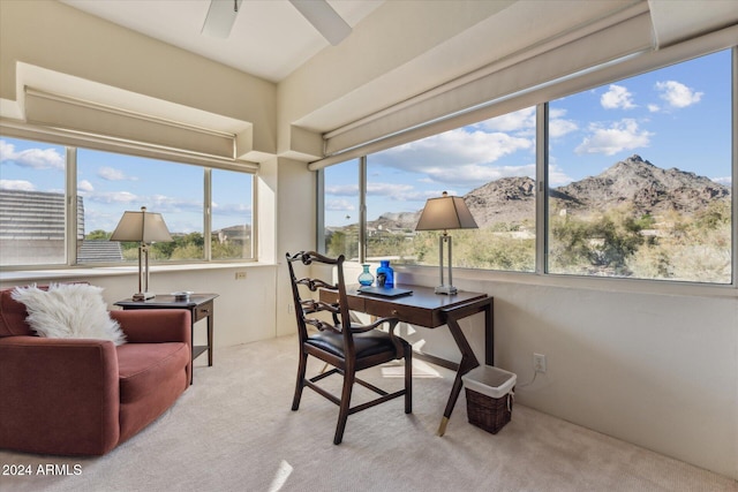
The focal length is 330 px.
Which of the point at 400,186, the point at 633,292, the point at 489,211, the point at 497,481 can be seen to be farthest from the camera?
the point at 400,186

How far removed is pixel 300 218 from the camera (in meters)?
4.08

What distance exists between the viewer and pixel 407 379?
213 centimetres

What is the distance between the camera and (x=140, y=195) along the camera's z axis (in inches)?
131

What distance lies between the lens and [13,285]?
248cm

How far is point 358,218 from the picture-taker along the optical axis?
3.70 m

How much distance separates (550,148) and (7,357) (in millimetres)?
3346

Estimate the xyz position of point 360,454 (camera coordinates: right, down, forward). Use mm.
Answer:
(-45, 1092, 1742)

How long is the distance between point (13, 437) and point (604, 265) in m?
3.38

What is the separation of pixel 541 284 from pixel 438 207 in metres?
0.85

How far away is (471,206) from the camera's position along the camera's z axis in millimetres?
2711

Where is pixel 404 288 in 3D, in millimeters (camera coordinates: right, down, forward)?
(287, 348, 2713)

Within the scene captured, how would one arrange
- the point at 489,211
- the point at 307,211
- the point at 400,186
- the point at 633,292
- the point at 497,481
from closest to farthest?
the point at 497,481, the point at 633,292, the point at 489,211, the point at 400,186, the point at 307,211

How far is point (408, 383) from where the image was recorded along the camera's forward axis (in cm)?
214

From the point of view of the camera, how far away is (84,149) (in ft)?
9.80

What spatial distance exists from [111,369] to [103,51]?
2.50 m

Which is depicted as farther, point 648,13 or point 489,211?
point 489,211

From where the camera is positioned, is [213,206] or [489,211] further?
[213,206]

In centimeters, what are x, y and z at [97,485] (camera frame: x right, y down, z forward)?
(-123, 109, 151)

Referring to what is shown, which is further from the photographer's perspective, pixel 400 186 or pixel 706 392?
pixel 400 186

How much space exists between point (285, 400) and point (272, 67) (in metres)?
3.16

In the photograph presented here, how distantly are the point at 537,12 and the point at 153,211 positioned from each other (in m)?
3.62

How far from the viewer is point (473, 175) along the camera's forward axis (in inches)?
106
